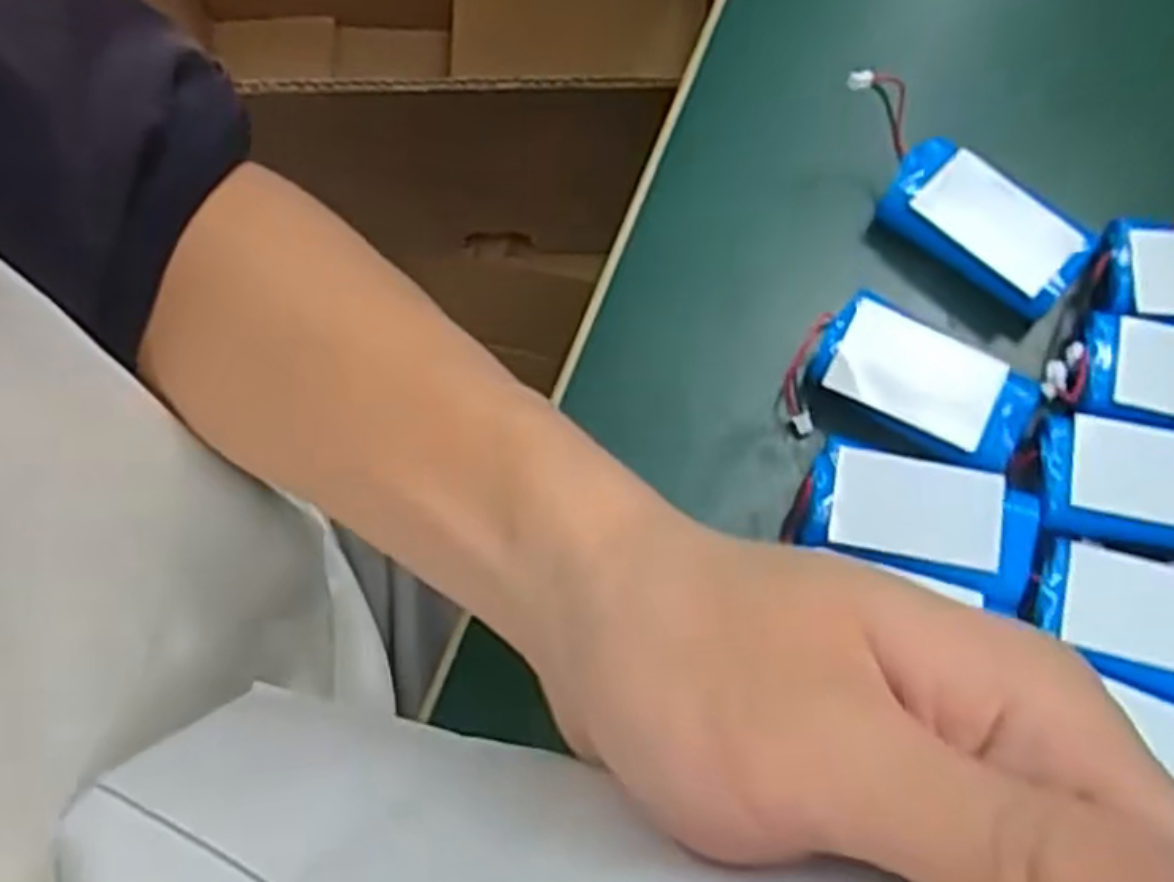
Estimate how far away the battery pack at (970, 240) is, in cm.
34.7
